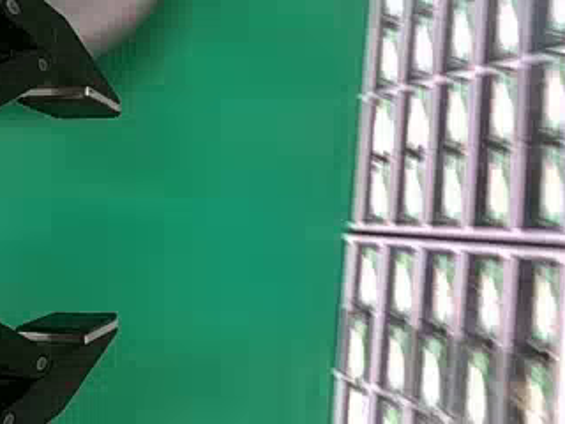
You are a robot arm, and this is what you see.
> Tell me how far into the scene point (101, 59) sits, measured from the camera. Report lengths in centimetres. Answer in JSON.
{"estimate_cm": 28.0}
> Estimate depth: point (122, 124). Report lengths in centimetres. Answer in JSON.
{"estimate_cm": 28.9}
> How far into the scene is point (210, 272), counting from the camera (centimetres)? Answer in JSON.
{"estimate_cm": 33.7}
